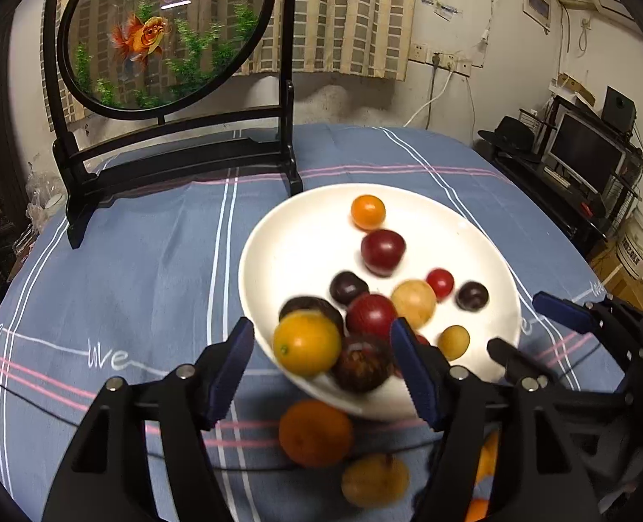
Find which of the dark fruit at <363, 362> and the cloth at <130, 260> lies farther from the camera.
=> the cloth
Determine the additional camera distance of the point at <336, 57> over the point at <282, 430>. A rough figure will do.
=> ~22 in
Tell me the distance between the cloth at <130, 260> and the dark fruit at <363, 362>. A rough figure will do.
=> ~10 in
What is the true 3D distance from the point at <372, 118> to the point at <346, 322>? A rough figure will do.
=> ~40 in
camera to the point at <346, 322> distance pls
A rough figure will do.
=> ~7 in
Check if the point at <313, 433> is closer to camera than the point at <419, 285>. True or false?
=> true
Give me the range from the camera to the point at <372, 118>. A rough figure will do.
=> ~37 in
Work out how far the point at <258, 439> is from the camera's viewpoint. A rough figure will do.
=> ~5 in
